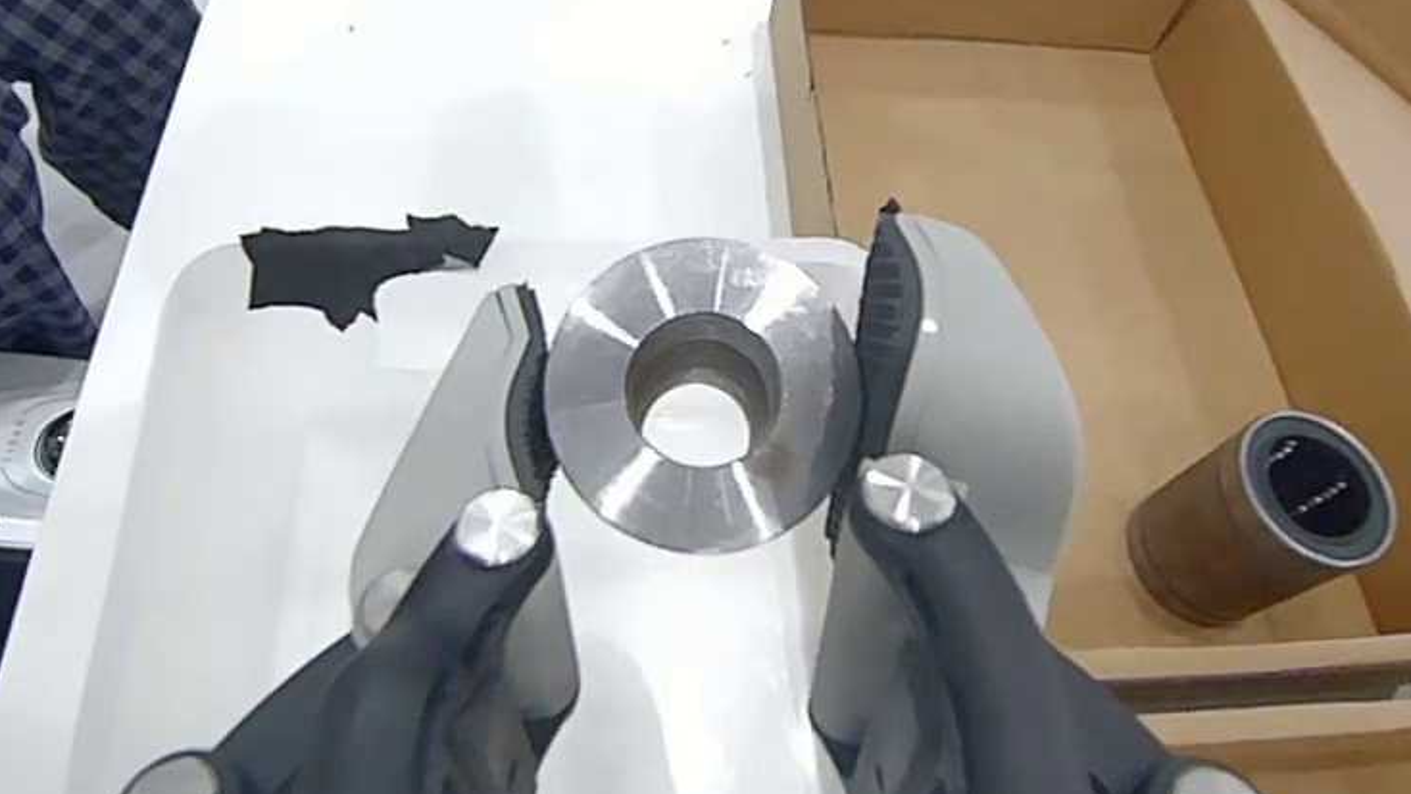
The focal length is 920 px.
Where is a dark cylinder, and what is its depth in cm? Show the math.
Pixel: (1333, 516)
Endpoints: (1134, 569), (1377, 463)
Apparent size = sqrt((1377 - 1134)**2 + (569 - 463)**2) = 265 px
Physical size ~ 8.5 cm
Distance from the camera = focal length * physical size / apparent size = 920 * 8.5 / 265 = 29.5 cm
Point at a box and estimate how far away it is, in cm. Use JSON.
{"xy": [1256, 183], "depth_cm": 39.6}
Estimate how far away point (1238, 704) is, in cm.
24.8
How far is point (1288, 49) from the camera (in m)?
0.398
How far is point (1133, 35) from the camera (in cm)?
46.0
